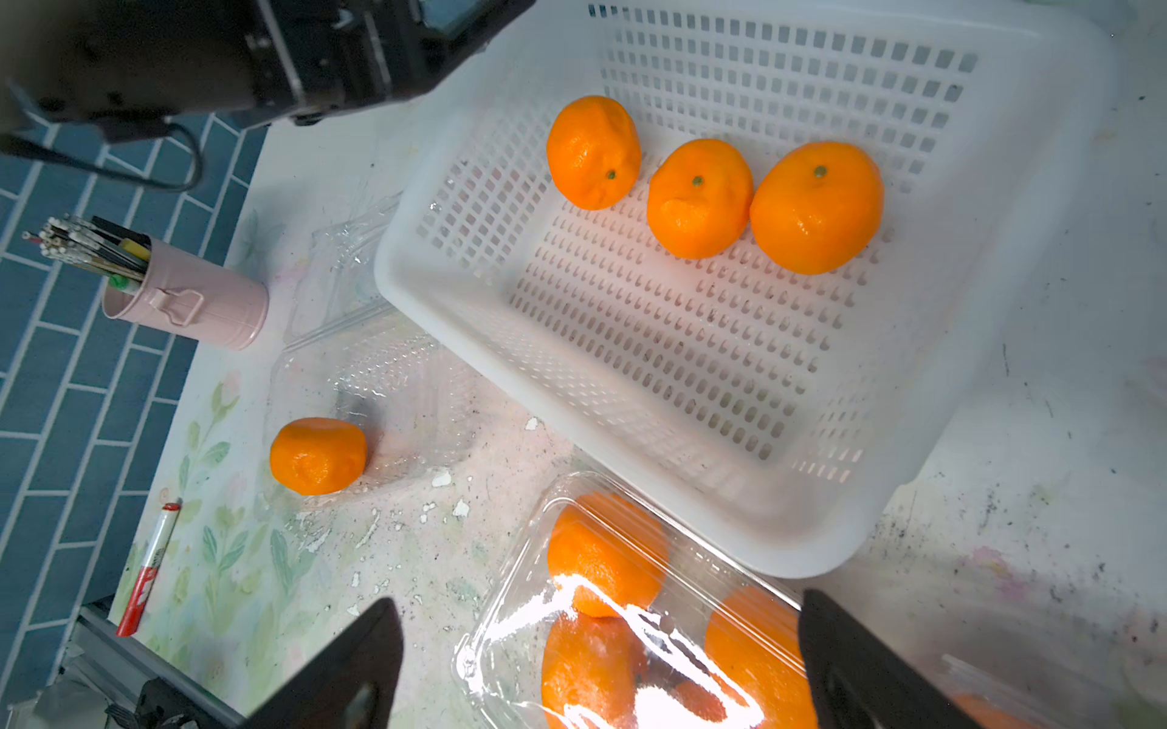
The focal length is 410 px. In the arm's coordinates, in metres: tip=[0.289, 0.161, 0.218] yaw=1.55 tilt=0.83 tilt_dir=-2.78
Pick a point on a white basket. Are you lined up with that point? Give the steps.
White basket: at (763, 390)
Going straight down, the gripper lands at: (707, 541)
Error right in the picture ≈ 0.045 m
Error up in the picture ≈ 0.095 m
Picture right, in the arm's axes = (cos(yaw), sin(yaw)) = (cos(1.55), sin(1.55)) = (0.021, 1.000)
Picture up, in the arm's axes = (-sin(yaw), cos(yaw)) = (-1.000, 0.021)
Move = error right · picture right + error up · picture up = 0.045 · (0.021, 1.000) + 0.095 · (-1.000, 0.021) = (-0.094, 0.047) m
Target = tip + move = (0.289, 0.161) + (-0.094, 0.047) = (0.195, 0.208) m
Distance to move = √((-0.094)² + 0.047²) = 0.105 m
Lined up (within 0.02 m)? 0.105 ≥ 0.02, so no
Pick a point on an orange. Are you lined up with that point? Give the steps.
Orange: at (593, 143)
Going straight down, the gripper lands at: (707, 541)
Error right in the picture ≈ -0.053 m
Error up in the picture ≈ 0.265 m
Picture right, in the arm's axes = (cos(yaw), sin(yaw)) = (cos(1.55), sin(1.55)) = (0.021, 1.000)
Picture up, in the arm's axes = (-sin(yaw), cos(yaw)) = (-1.000, 0.021)
Move = error right · picture right + error up · picture up = -0.053 · (0.021, 1.000) + 0.265 · (-1.000, 0.021) = (-0.266, -0.047) m
Target = tip + move = (0.289, 0.161) + (-0.266, -0.047) = (0.023, 0.114) m
Distance to move = √((-0.266)² + (-0.047)²) = 0.270 m
Lined up (within 0.02 m)? 0.270 ≥ 0.02, so no
